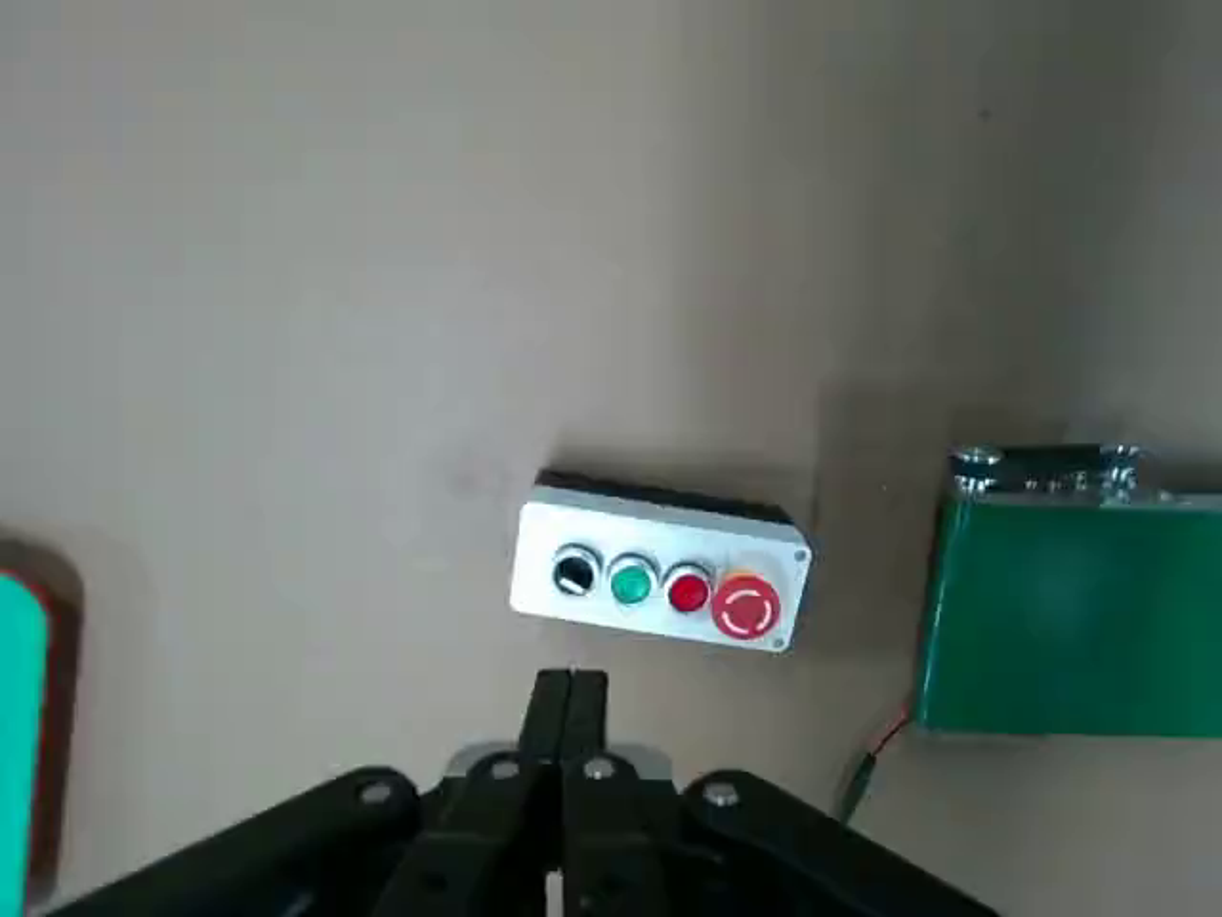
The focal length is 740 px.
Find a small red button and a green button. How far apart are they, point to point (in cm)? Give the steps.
Small red button: at (745, 602), depth ≈ 41.7 cm
Green button: at (631, 583), depth ≈ 42.6 cm
Offset in the image plane ≈ 6.5 cm
Depth offset = 42.6 − 41.7 = 0.9 cm
Total distance = √(offset in the image plane² + depth offset²) = √(6.5² + 0.9²) = 6.6 cm
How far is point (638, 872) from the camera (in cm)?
8.1
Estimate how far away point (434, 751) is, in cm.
54.9
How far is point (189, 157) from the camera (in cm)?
43.8
